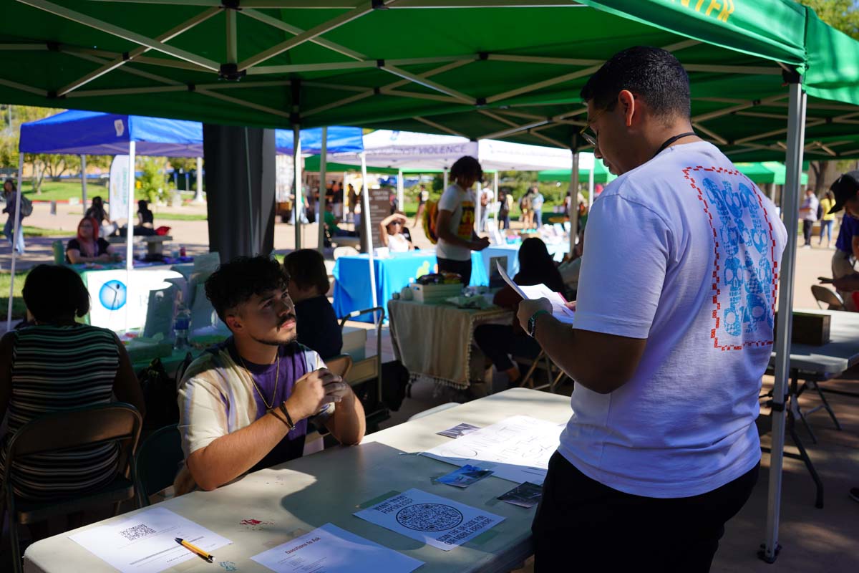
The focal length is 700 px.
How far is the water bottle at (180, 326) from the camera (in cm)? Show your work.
Edge pixels: (183, 304), (180, 349)
True size parallel to the image plane ~ 25.2 cm
Apparent size = sqrt((183 - 180)**2 + (349 - 304)**2) = 45 px
Distance from the camera = focal length * true size / apparent size = 700 * 25.2 / 45 = 392.0 cm
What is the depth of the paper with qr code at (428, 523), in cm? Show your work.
Edge pixels: (355, 513), (503, 519)
True size parallel to the image plane ~ 32.6 cm
Apparent size = sqrt((503 - 355)**2 + (519 - 513)**2) = 148 px
Distance from the camera = focal length * true size / apparent size = 700 * 32.6 / 148 = 154.2 cm
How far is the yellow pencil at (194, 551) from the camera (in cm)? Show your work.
Edge pixels: (175, 537), (213, 560)
True size parallel to the image plane ~ 8.7 cm
Apparent size = sqrt((213 - 175)**2 + (560 - 537)**2) = 44 px
Distance from the camera = focal length * true size / apparent size = 700 * 8.7 / 44 = 138.4 cm
